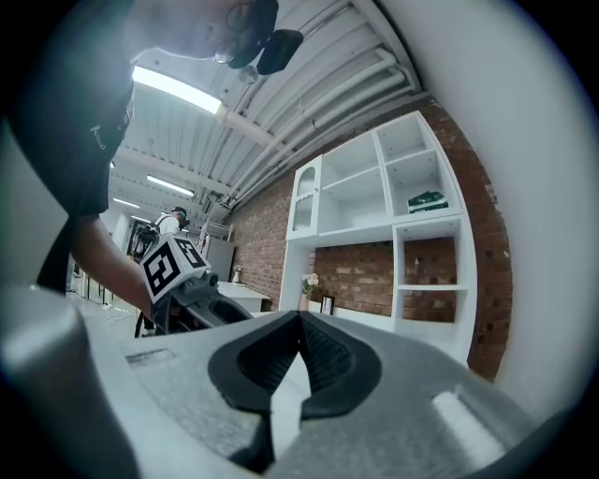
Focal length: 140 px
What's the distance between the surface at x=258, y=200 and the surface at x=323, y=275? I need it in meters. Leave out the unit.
2.15
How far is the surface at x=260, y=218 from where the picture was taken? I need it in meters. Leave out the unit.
2.40
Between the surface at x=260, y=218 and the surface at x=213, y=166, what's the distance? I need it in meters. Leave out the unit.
1.84
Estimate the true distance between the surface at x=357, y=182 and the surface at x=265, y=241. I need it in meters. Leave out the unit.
1.58
